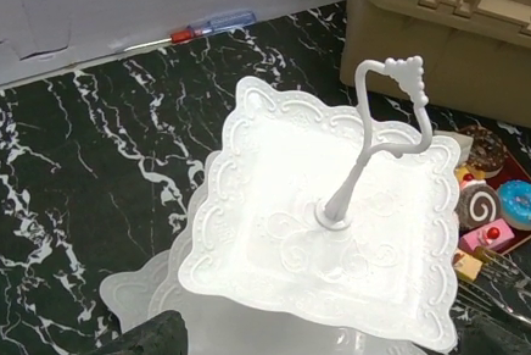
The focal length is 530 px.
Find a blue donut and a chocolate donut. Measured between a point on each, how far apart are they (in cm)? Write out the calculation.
Blue donut: at (524, 203), depth ≈ 64.9 cm
Chocolate donut: at (478, 209), depth ≈ 61.4 cm
Gap across the image ≈ 6.8 cm
Depth gap = 64.9 - 61.4 = 3.5 cm
Total distance = sqrt(gap across the image^2 + depth gap^2) = sqrt(6.8^2 + 3.5^2) = 7.6 cm
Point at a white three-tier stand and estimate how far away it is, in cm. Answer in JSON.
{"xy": [306, 279], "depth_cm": 28.0}
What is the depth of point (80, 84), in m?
0.607
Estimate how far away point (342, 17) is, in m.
0.764
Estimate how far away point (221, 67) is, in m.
0.668
